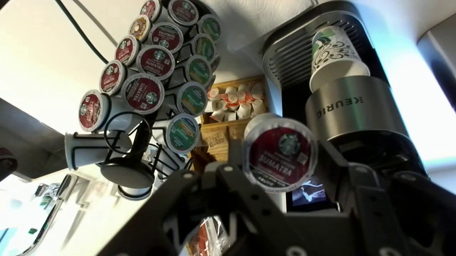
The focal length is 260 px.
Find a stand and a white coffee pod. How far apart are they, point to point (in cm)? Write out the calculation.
Stand: at (128, 172), depth ≈ 31.5 cm
White coffee pod: at (281, 156), depth ≈ 15.4 cm
Offset in the image plane ≈ 15.7 cm
Depth offset = 31.5 - 15.4 = 16.1 cm
Distance = sqrt(offset in the image plane^2 + depth offset^2) = sqrt(15.7^2 + 16.1^2) = 22.5 cm
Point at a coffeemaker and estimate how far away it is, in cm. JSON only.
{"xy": [356, 107], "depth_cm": 30.5}
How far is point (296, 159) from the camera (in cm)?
15.4
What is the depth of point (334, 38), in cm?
42.3
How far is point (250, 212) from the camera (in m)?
0.088
